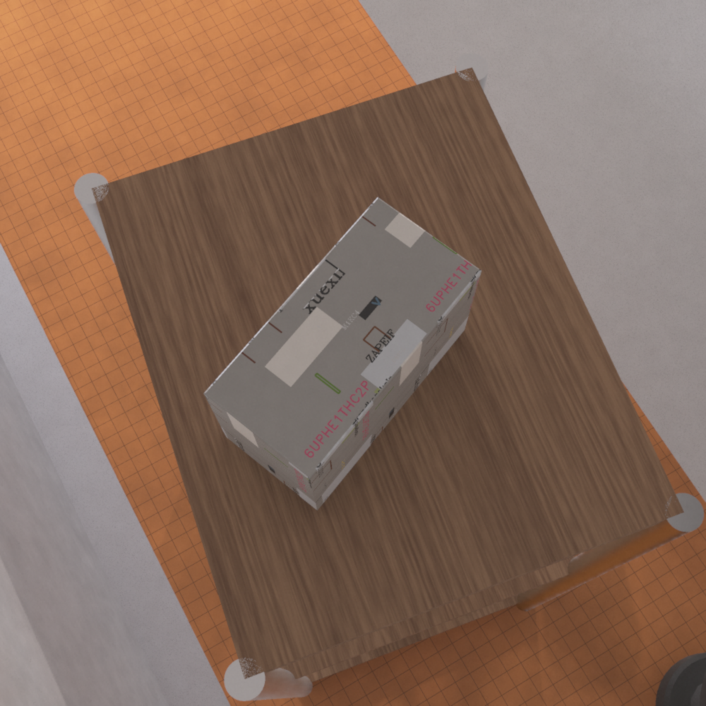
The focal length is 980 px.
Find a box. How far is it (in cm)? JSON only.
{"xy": [344, 351], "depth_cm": 44.3}
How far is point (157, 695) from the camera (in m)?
1.540
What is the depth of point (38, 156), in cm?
114.9
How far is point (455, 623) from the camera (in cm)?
95.7
